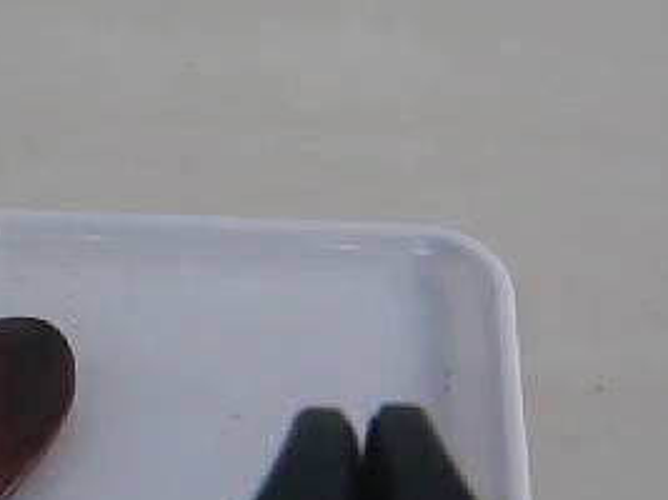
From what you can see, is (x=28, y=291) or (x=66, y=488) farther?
(x=28, y=291)

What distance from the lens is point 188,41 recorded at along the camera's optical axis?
52.0 cm

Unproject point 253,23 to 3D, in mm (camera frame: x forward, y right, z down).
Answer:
(531, -35, -98)

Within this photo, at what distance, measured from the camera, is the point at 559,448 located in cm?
34.4

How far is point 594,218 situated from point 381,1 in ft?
0.57

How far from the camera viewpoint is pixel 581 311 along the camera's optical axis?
0.39m

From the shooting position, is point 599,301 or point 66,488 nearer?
point 66,488

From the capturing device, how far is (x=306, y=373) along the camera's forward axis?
1.205 feet

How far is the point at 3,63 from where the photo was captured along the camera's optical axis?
0.51 m

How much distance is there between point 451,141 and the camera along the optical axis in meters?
0.46

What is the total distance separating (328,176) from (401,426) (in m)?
0.34

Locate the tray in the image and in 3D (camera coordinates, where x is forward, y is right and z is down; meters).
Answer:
(206, 313), at (0.388, -0.040, 0.020)

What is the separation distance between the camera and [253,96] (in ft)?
1.60

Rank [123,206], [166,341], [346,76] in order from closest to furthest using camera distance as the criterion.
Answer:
[166,341]
[123,206]
[346,76]

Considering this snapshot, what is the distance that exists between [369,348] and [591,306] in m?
0.07

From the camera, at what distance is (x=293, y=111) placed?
0.48 m

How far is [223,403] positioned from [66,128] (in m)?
0.16

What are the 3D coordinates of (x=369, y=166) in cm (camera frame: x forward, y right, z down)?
(44.8, 1.3, -3.1)
